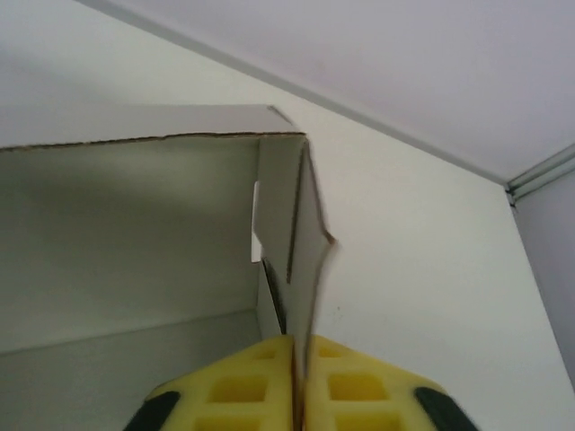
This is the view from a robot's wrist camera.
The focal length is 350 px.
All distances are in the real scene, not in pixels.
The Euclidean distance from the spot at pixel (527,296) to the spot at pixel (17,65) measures 639 mm.
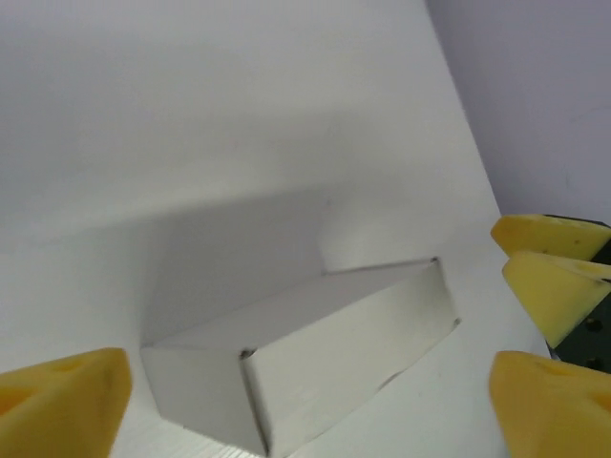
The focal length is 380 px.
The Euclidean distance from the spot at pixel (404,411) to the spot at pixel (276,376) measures 246 mm.
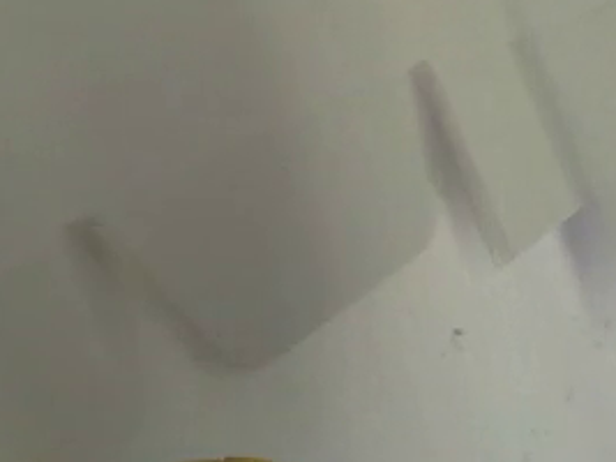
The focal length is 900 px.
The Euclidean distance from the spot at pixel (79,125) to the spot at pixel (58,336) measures 39 mm.
